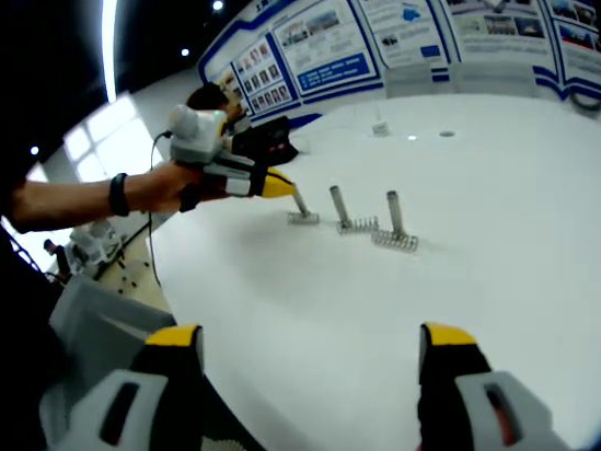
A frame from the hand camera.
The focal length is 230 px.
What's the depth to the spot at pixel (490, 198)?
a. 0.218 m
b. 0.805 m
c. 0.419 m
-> a. 0.218 m
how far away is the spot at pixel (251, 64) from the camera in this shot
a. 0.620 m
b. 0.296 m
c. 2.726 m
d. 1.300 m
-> c. 2.726 m
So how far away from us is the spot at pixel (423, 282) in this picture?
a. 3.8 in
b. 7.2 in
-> b. 7.2 in
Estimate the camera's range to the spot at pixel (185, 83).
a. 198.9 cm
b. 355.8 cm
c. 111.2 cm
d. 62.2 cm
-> b. 355.8 cm
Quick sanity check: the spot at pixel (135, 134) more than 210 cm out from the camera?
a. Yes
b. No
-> a. Yes
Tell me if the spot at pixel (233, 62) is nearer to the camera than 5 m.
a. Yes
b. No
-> a. Yes
